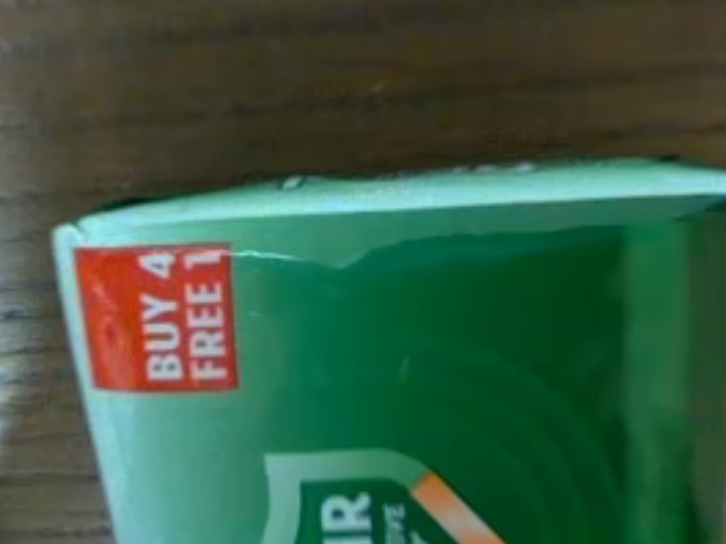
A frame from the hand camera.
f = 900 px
Q: Tell me how far it is between the spot at (325, 111) and the spot at (48, 168). Measure in centimeters. Format: JSON
A: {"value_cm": 2.9}
Q: How long would a straight line from the spot at (4, 89) to the spot at (287, 50) be, in centimeters? Format: JSON
A: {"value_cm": 2.8}
Q: need distance the spot at (664, 495) to the spot at (347, 193)
Measure in centimeters. Format: JSON
A: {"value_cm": 3.4}
